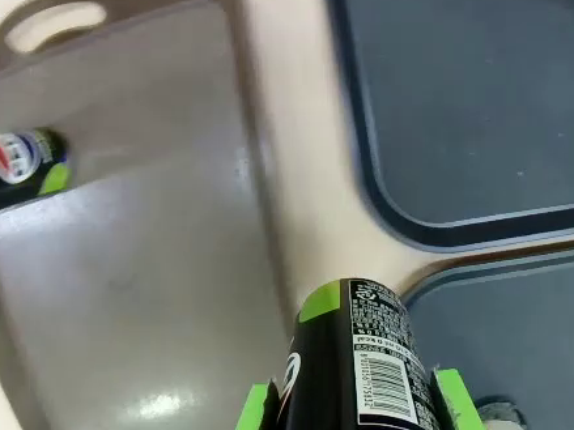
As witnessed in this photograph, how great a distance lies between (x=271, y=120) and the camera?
301 millimetres

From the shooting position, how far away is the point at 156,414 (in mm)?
363

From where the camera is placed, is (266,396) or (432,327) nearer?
(266,396)

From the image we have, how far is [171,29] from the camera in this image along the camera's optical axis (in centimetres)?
29.5

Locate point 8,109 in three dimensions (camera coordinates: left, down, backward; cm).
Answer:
(21.9, -8.7, -32.4)

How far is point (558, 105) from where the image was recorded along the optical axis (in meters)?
0.27

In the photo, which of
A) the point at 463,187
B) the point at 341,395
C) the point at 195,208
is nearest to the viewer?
the point at 341,395

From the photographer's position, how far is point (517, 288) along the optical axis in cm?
29.7

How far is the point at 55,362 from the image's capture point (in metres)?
0.37

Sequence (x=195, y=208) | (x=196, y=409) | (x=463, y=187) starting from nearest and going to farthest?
(x=463, y=187) < (x=195, y=208) < (x=196, y=409)

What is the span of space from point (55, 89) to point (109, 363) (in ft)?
0.72

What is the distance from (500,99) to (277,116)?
0.467 ft

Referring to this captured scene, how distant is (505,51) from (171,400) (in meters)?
0.36

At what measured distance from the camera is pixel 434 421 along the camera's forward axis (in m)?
0.11

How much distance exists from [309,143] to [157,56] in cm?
11.8

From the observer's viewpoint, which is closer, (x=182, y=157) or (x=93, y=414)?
(x=182, y=157)

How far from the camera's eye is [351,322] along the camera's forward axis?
0.15 m

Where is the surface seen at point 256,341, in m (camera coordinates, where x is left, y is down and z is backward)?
(0.022, 0.091, -0.333)

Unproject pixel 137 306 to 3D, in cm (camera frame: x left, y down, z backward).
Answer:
(11.3, 6.7, -34.1)

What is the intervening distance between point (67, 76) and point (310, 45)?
17.5 cm

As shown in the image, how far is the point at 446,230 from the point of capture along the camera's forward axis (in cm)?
29.7

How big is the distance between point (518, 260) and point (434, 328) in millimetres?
75
